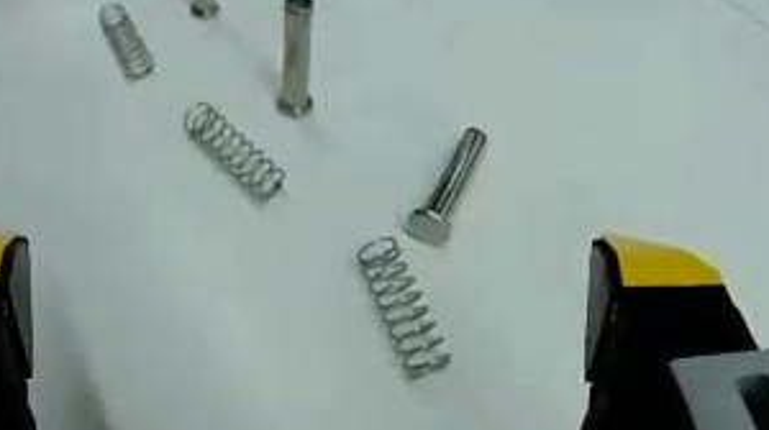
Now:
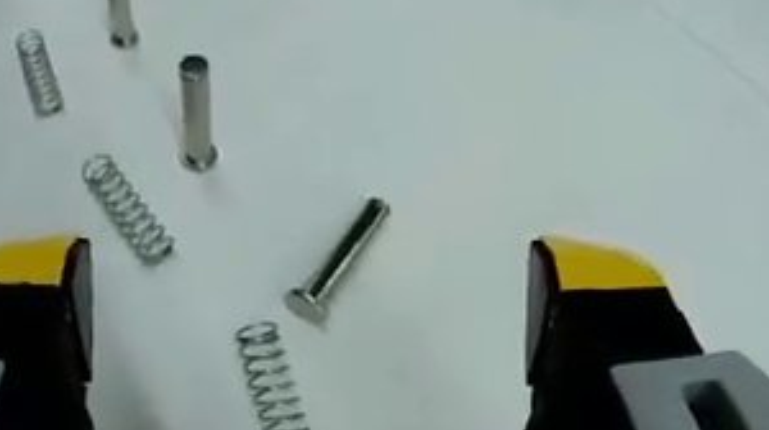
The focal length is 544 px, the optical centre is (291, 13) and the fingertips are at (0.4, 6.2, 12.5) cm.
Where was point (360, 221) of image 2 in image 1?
[462, 148]
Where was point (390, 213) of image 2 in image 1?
[487, 142]
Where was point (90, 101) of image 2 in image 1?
[177, 65]
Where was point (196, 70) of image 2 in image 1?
[302, 7]
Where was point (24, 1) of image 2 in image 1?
out of view
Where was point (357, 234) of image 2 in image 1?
[461, 158]
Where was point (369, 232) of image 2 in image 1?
[471, 157]
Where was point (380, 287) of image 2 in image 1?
[485, 214]
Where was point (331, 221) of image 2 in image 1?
[434, 151]
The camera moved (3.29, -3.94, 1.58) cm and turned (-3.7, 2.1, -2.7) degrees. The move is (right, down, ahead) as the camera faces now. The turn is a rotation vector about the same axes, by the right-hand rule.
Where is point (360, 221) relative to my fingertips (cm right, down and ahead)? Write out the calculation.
Same point in image 1: (462, 148)
Lens distortion: small
Without the rotation = (462, 148) rotated by (3.7, -2.1, 2.7) degrees = (433, 117)
Parallax in y = 117 - 221 = -104 px
Pixels from centre = 117 - 13 = 104 px
Depth = (focal length · move down - pixels from centre · move ahead) / parallax = (544 · (-3.94) - 104 · 1.58) / (-104) = (-2143.36 - 164.32) / (-104) = -2307.68 / (-104) = 22.2 cm
Right of the camera ≈ 2.9 cm
Down from the camera ≈ 9.0 cm
From the fingertips = (right, down, depth) - fingertips = (2.9, 9.0, 22.2) - (0.4, 6.2, 12.5) = (2.5, 2.8, 9.7) cm
Between the fingers? no
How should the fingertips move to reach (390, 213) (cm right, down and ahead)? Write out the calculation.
Same point in image 1: (487, 142)
Lens distortion: large, but it mostly cancels out here
Without the rotation = (487, 142) rotated by (3.7, -2.1, 2.7) degrees = (457, 112)
Parallax in y = 112 - 213 = -101 px
Pixels from centre = 112 - 13 = 99 px
Depth = (focal length · move down - pixels from centre · move ahead) / parallax = (544 · (-3.94) - 99 · 1.58) / (-101) = (-2143.36 - 156.42) / (-101) = -2299.78 / (-101) = 22.8 cm
Right of the camera ≈ 4.4 cm
Down from the camera ≈ 8.9 cm
From the fingertips = (right, down, depth) - fingertips = (4.4, 8.9, 22.8) - (0.4, 6.2, 12.5) = (4.0, 2.7, 10.3) cm
Between the fingers? no
